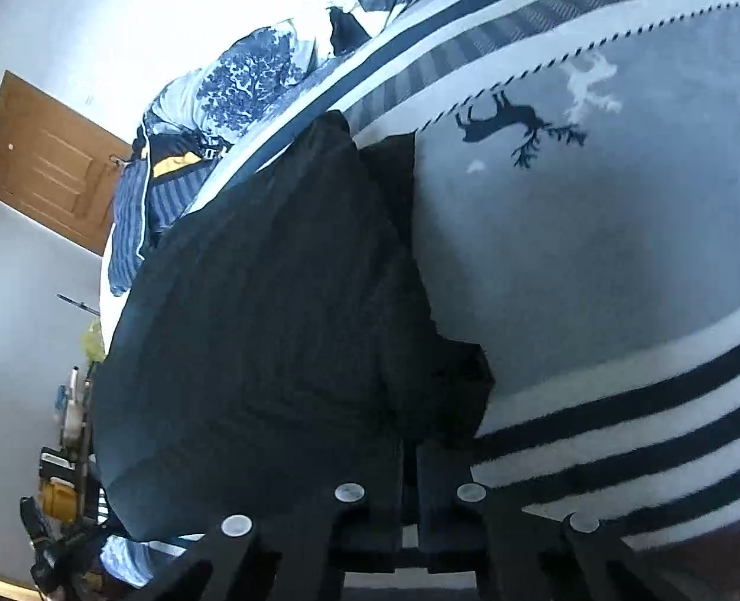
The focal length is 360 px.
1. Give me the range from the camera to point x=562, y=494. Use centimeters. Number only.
11.8
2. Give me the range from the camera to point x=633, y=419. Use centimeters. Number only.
11.2
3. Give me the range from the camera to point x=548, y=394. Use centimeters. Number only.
14.1
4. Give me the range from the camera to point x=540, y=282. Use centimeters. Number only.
16.4
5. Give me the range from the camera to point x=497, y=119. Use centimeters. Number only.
23.4
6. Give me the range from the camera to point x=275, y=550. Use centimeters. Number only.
6.1
